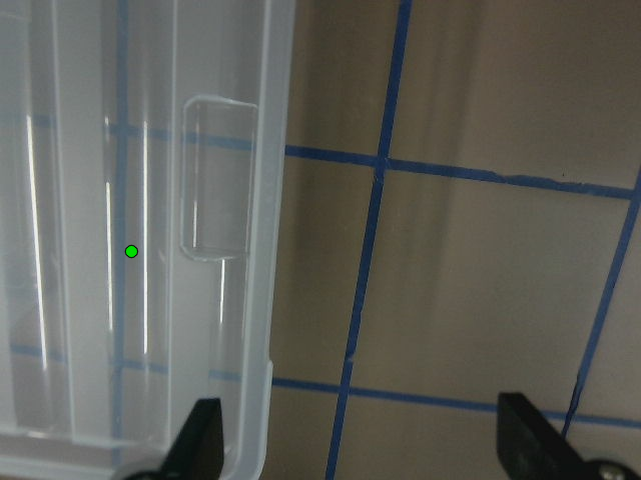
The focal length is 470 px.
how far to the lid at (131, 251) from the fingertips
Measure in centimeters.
35.7
